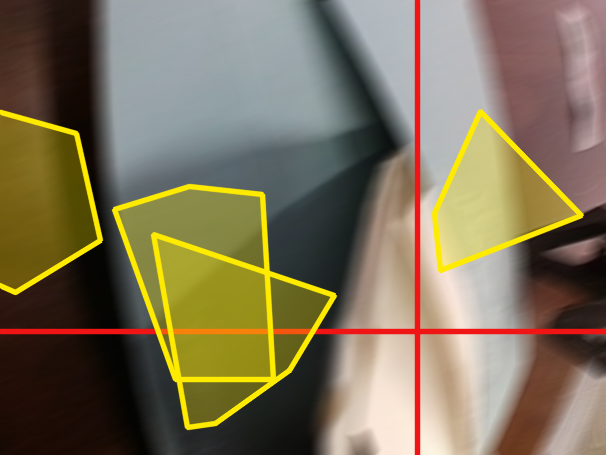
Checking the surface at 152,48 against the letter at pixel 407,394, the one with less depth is the surface at 152,48.
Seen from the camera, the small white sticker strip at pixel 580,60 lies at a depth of 10.6 inches.
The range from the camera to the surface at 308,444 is 3.8 inches.
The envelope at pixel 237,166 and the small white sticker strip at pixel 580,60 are 12.7 inches apart.
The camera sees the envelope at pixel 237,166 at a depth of 3.2 inches.
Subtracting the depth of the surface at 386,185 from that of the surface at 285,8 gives -0.8 inches.
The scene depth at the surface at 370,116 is 4.1 inches.
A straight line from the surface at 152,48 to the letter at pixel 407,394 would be 4.4 inches long.
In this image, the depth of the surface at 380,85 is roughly 4.2 inches.
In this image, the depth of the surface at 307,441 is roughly 3.8 inches.
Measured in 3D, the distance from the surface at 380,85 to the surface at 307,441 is 3.7 inches.
